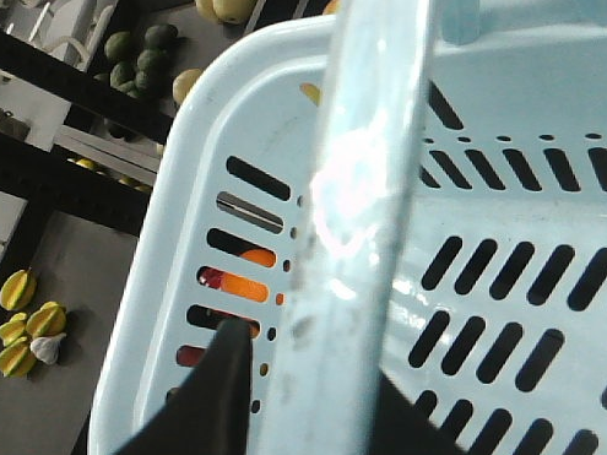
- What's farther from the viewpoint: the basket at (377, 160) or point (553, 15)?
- Point (553, 15)
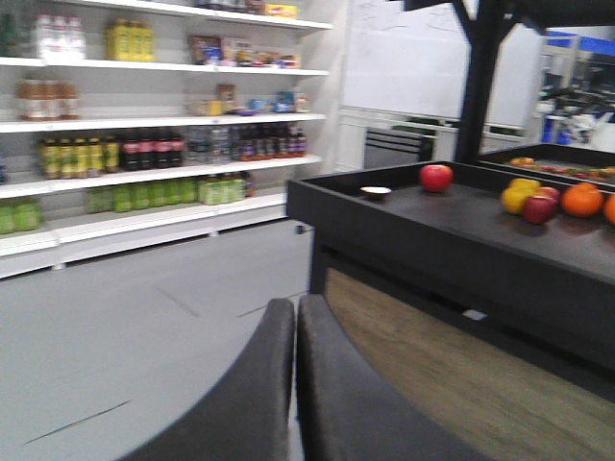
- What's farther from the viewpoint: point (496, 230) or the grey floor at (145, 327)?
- The grey floor at (145, 327)
